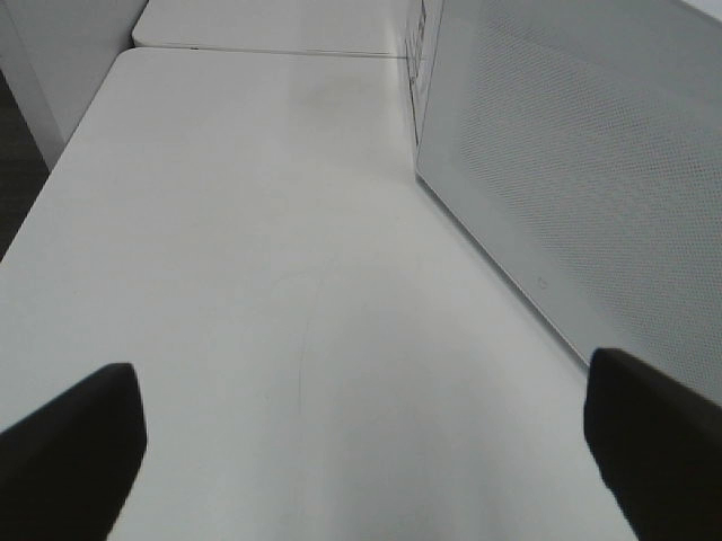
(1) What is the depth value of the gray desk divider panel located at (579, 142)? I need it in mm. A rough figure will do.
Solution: The camera depth at the gray desk divider panel located at (579, 142) is 344 millimetres.
